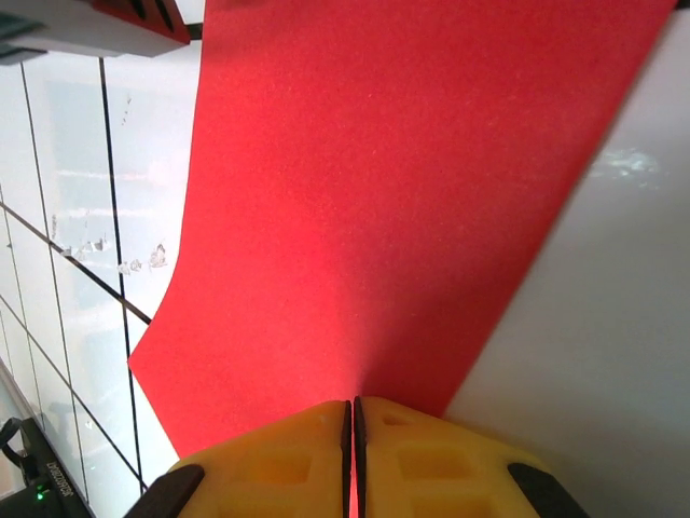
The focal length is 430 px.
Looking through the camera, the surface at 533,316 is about 2.6in away.
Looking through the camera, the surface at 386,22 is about 2.9in away.
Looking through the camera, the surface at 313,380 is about 4.1in away.
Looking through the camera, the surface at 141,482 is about 8.4in away.
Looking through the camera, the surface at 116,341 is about 7.8in away.
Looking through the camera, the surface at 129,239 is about 6.4in away.
